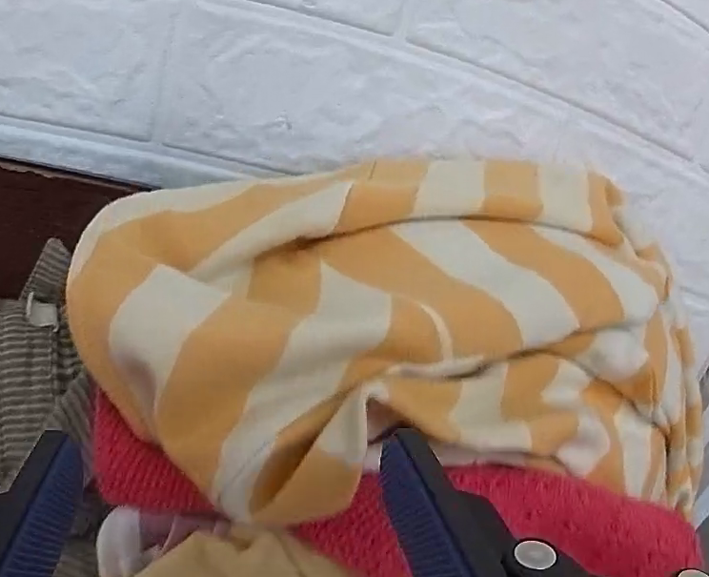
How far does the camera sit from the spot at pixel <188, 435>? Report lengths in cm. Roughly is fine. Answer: 14
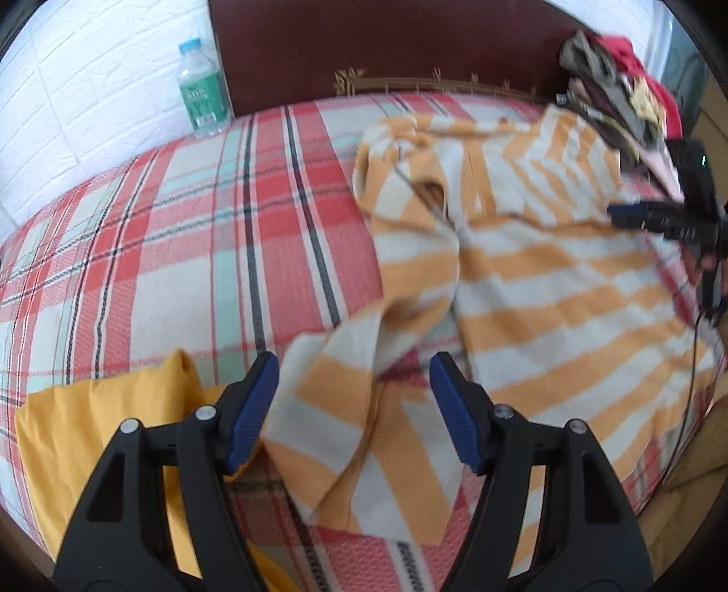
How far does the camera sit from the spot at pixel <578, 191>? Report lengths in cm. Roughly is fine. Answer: 24
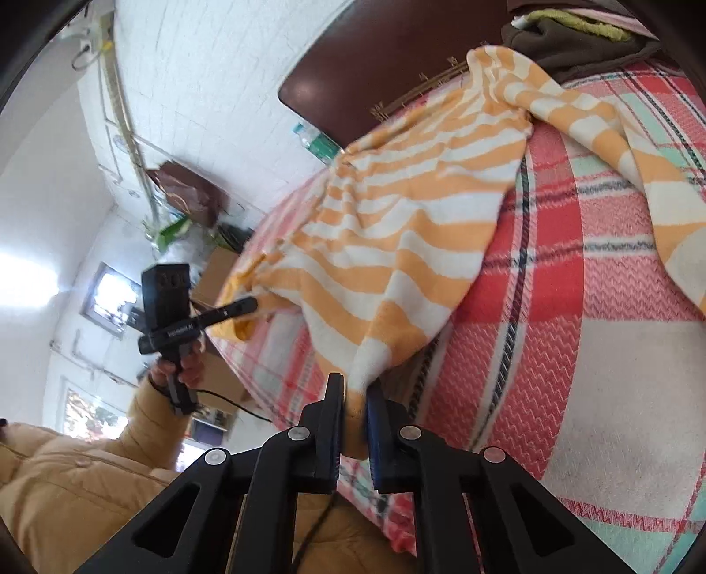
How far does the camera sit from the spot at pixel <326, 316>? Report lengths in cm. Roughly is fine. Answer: 21
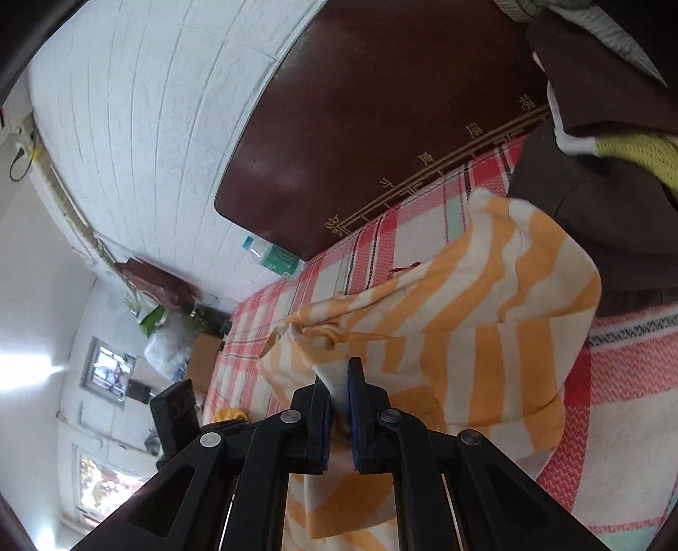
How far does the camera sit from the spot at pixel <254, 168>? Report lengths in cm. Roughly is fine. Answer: 37
